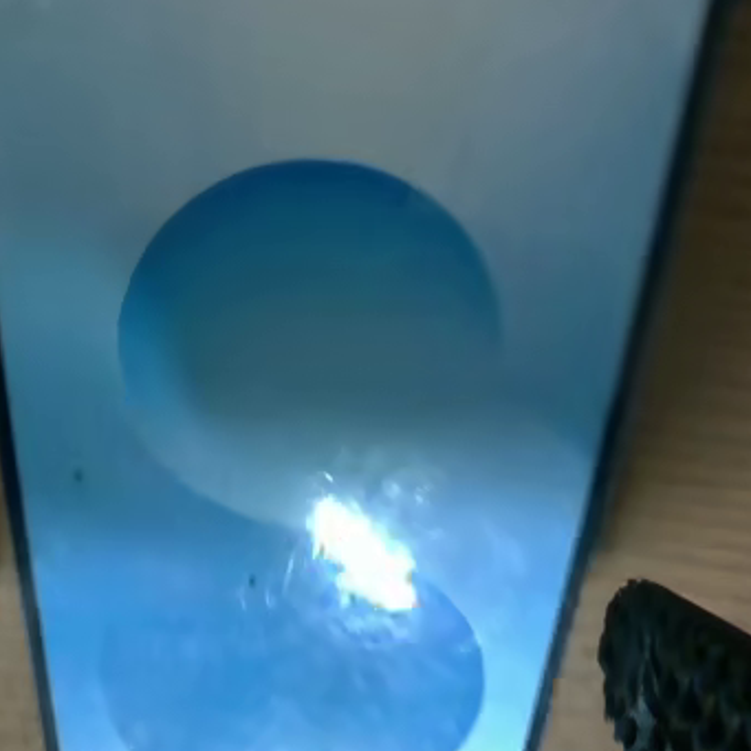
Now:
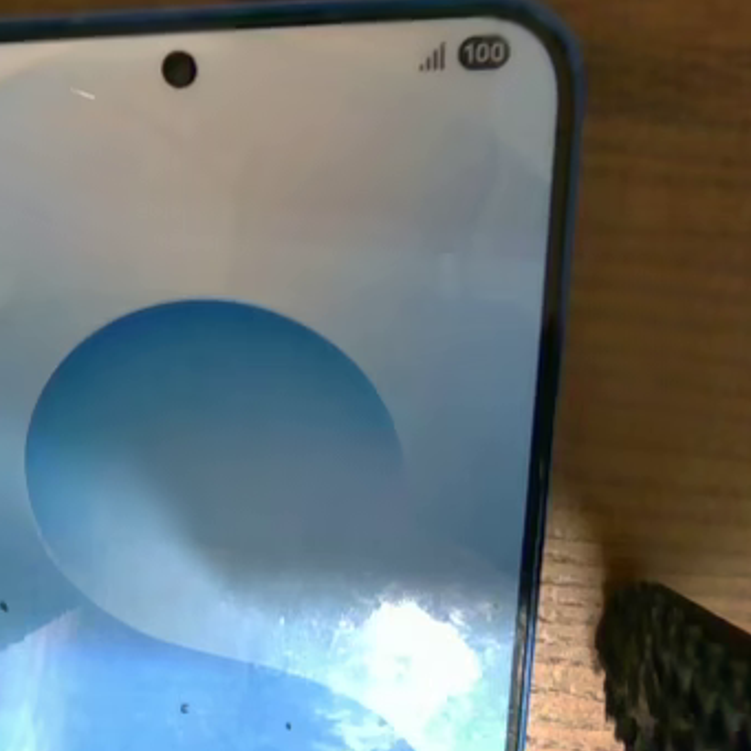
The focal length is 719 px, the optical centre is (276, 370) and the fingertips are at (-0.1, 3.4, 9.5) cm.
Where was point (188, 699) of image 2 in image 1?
[256, 574]
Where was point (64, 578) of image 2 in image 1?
[145, 442]
